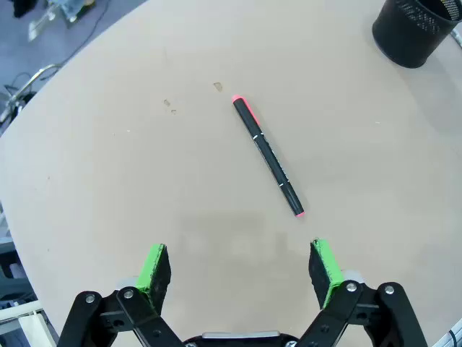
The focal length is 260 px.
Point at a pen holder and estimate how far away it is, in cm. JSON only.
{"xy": [409, 28], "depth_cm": 17.9}
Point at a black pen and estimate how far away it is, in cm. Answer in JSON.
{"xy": [253, 124], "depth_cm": 25.0}
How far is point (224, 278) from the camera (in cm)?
24.5
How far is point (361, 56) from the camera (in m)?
0.248
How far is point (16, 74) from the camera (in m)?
1.434
